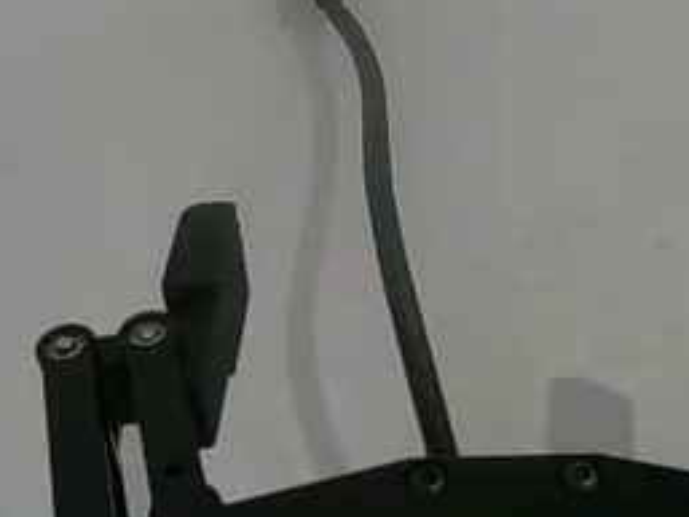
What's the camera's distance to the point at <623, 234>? Roughly 25.5 cm.
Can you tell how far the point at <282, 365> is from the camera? Roughly 26.5 cm.
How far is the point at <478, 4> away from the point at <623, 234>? Roughly 8.7 cm in a straight line.
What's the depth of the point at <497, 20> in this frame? 29.6 cm from the camera.
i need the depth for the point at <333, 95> About 30.0 cm.
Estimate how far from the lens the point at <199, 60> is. Approximately 31.9 cm.
